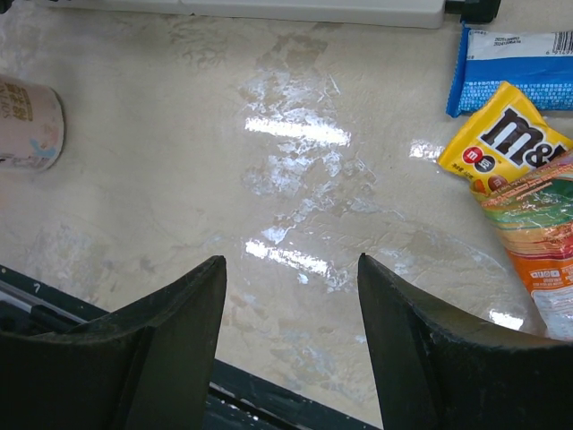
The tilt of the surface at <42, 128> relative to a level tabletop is 89 deg.
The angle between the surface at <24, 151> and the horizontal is 88 deg.
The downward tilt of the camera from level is 67 deg.
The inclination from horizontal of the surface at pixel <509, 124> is 10 deg.
